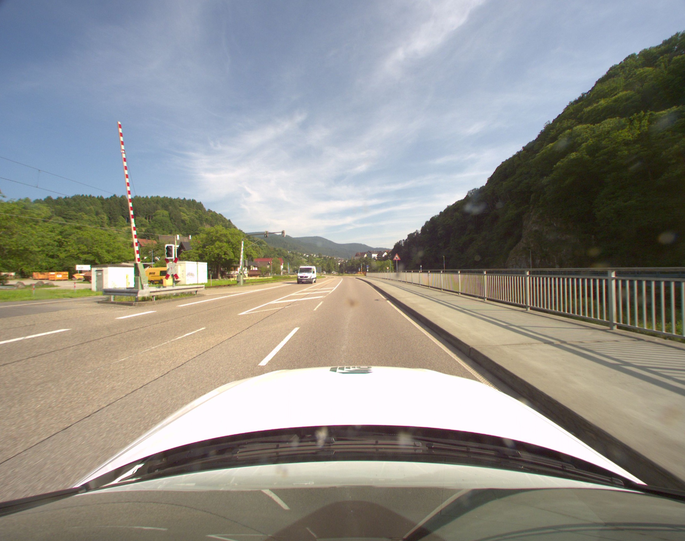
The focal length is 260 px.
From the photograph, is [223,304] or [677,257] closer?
[223,304]

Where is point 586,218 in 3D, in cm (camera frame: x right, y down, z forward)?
(6800, -1405, 7287)

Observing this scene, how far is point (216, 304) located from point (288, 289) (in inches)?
397

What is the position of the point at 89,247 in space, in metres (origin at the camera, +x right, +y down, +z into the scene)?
(-56.34, -4.54, 56.13)

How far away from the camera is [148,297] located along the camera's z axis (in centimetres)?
1265

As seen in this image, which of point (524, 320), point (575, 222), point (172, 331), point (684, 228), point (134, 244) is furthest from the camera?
point (575, 222)

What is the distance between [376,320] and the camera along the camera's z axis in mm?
7873

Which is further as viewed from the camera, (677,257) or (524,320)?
(677,257)

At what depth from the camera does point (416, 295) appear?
12.7 m

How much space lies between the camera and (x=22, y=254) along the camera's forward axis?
33251 mm

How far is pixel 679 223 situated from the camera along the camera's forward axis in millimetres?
56553

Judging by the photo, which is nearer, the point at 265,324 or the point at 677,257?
the point at 265,324

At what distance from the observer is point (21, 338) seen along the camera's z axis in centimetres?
604

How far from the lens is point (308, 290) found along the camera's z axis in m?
20.8

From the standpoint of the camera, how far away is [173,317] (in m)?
8.61

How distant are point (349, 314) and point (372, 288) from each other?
1335 centimetres

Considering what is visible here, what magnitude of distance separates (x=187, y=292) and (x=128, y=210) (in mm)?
5173

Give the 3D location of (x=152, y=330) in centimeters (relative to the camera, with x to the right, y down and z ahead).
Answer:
(-517, 162, 679)

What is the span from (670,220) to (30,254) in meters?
119

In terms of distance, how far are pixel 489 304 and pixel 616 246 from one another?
7717 centimetres

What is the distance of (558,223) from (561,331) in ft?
299

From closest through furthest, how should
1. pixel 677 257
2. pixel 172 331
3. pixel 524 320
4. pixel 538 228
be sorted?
pixel 524 320 → pixel 172 331 → pixel 677 257 → pixel 538 228

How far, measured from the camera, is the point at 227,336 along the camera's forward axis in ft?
20.3
